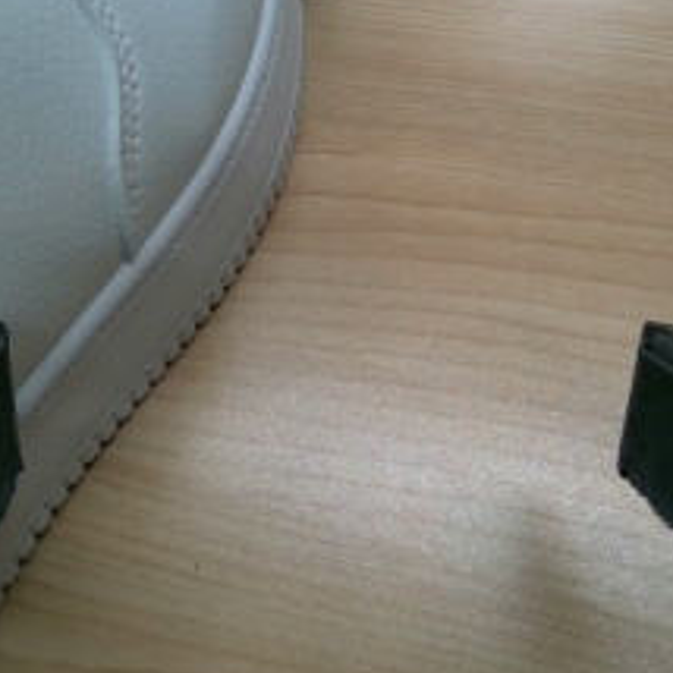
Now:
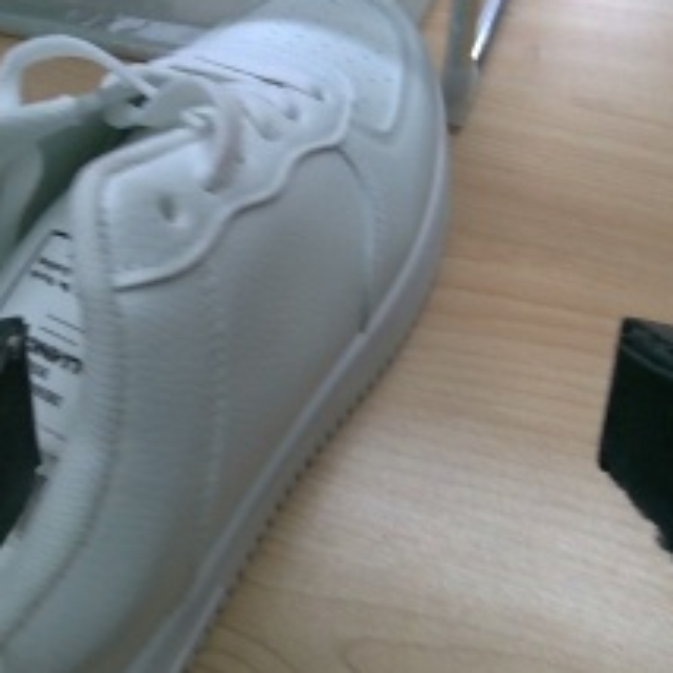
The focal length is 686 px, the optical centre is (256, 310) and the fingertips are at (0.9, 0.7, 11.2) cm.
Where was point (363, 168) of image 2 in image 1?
out of view
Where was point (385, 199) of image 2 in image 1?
[144, 48]
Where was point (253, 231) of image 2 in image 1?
out of view
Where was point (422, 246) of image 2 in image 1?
[237, 129]
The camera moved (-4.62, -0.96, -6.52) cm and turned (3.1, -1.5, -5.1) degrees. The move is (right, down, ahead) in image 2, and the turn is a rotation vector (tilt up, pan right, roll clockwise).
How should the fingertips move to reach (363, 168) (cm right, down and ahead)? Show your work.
In image 1: out of view, so can't triangulate
Depth ≈ 17.7 cm
Right of the camera = (x - centre x) * depth / focal length = (363 - 256) * 17.7 / 686 = 2.8 cm
Down from the camera = (y - centre y) * depth / focal length = (168 - 310) * 17.7 / 686 = -3.7 cm
Offset = (right, down, depth) - fingertips = (2.8, -3.7, 17.7) - (0.9, 0.7, 11.2) = (1.9, -4.4, 6.5) cm
Between the fingers? no
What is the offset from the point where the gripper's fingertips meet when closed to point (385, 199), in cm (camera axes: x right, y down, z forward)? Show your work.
In image 1: (144, 48)
Lens distortion: small
With the camera's turn undone = (144, 48) rotated by (-3.1, 1.5, 5.1) degrees = (186, 83)
Parallax in x = 186 - 385 = -199 px
Pixels from centre = 186 - 256 = -70 px
Depth = (focal length * move right - pixels from centre * move ahead) / parallax = (686 * (-4.62) - (-70) * (-6.52)) / (-199) = (-3169.32 - 456.4) / (-199) = -3625.72 / (-199) = 18.2 cm
Right of the camera = (x - centre x) * depth / focal length = (385 - 256) * 18.2 / 686 = 3.4 cm
Down from the camera = (y - centre y) * depth / focal length = (199 - 310) * 18.2 / 686 = -2.9 cm
Offset = (right, down, depth) - fingertips = (3.4, -2.9, 18.2) - (0.9, 0.7, 11.2) = (2.5, -3.6, 7.0) cm
Between the fingers? no
